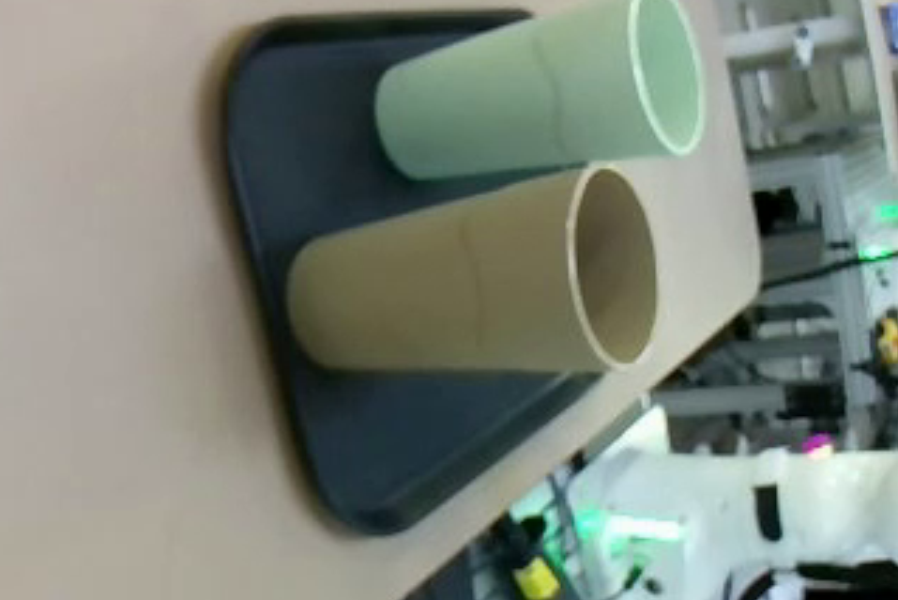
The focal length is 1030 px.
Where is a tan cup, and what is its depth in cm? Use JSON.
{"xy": [533, 274], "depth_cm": 39.2}
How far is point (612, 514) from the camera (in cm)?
102.6
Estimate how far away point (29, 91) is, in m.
0.357
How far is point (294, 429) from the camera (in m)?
0.478
